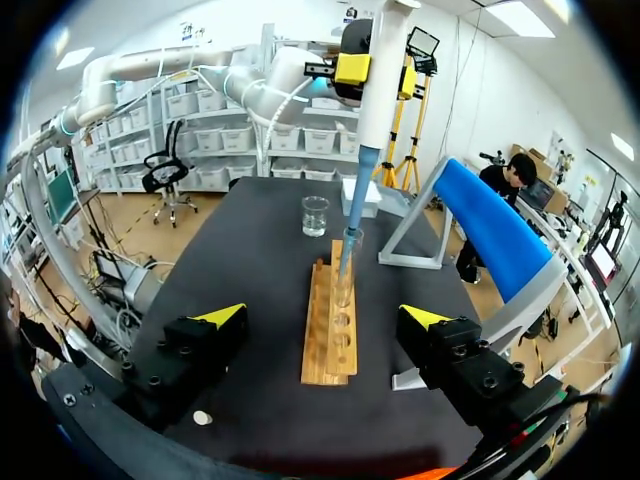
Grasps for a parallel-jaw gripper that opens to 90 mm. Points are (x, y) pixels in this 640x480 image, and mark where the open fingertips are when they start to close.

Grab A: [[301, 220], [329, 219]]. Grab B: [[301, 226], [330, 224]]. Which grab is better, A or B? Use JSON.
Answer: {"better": "A", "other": "slips"}

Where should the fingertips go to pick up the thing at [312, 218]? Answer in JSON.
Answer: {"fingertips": [[297, 212], [332, 215]]}

